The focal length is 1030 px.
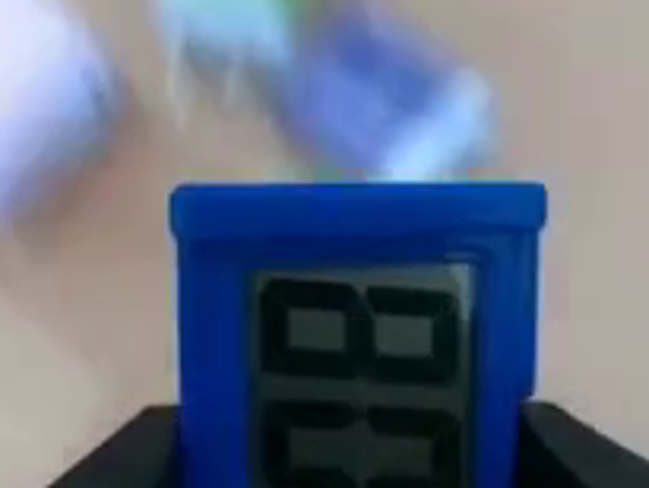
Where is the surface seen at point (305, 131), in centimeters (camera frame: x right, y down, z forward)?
(-0.4, -2.2, 20.3)

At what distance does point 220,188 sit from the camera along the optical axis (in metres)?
0.099

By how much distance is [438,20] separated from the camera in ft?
0.742

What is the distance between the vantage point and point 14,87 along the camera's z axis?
0.205 metres

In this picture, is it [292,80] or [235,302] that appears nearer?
[235,302]

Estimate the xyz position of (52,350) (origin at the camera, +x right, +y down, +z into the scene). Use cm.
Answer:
(-5.9, 2.3, 21.9)

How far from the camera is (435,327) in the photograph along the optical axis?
3.96 inches

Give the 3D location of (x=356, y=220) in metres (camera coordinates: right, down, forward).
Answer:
(0.003, -0.002, 0.098)

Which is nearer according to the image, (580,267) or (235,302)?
(235,302)

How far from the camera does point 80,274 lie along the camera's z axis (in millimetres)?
222

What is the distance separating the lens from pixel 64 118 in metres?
0.210

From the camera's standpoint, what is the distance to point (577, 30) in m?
0.223

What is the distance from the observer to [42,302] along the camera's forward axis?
0.727 feet

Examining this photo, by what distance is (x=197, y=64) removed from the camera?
226 mm

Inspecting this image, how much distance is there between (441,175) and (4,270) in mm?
100

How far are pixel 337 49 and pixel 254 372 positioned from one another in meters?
0.110

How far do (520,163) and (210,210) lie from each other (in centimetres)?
13.2

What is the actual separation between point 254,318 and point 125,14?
15.1cm

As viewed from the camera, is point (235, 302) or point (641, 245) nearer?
point (235, 302)

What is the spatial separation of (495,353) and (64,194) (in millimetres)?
148
